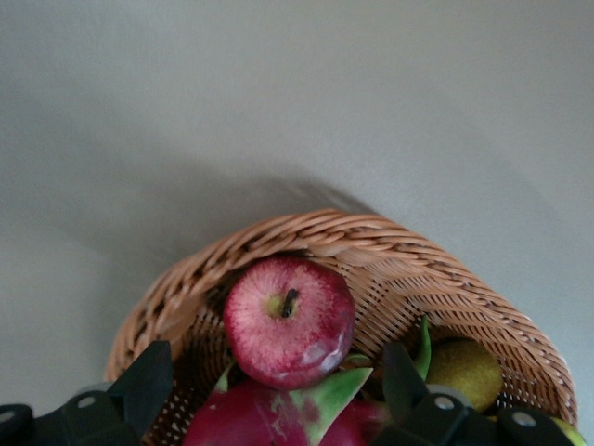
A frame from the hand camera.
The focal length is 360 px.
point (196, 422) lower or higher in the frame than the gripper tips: lower
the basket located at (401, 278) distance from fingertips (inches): 5.0
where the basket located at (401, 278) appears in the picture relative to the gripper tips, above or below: above
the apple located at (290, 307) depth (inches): 7.2
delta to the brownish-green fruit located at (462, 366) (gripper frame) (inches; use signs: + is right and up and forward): 5.2, -2.0, 3.8
